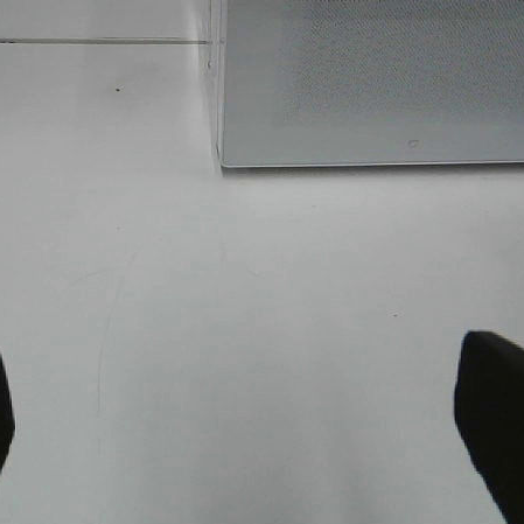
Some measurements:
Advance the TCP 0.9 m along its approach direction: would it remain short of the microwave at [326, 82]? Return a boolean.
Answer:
false
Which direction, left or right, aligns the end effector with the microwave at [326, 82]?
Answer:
The microwave at [326, 82]? right.
